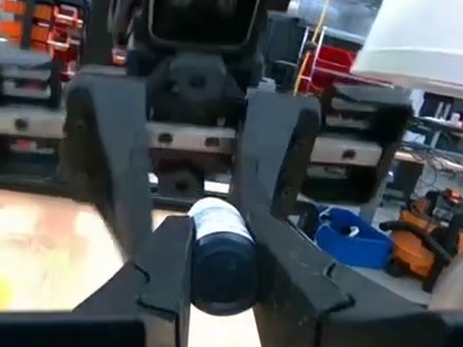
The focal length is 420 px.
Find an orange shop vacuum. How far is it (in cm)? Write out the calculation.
Pixel: (436, 224)
Opposite edges: (391, 274), (459, 194)
Apparent size = √((459 − 391)² + (274 − 194)²) = 105 px
Physical size ≈ 66.3 cm
Depth = focal length × physical size / apparent size = 420 × 66.3 / 105 = 265.2 cm
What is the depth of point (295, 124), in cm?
15.7
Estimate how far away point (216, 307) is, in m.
0.087
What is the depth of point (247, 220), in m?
0.098
